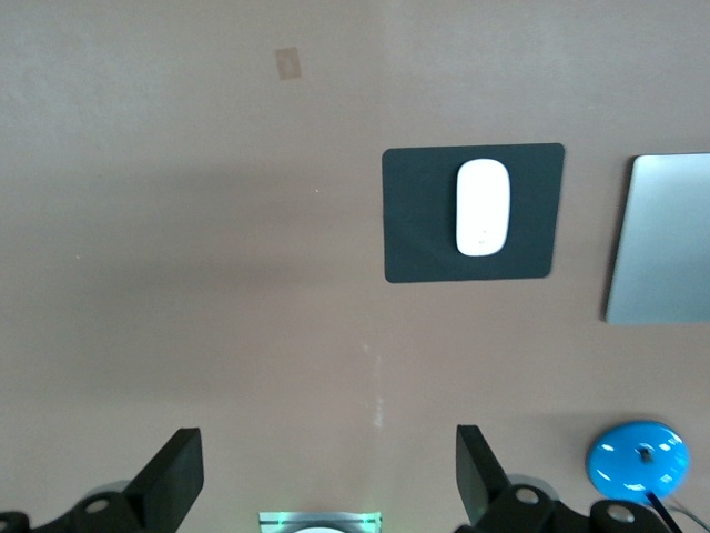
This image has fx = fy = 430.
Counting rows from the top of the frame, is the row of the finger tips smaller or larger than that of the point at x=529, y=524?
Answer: smaller
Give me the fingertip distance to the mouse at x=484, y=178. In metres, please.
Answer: 0.390 metres
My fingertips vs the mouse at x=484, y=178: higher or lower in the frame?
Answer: lower
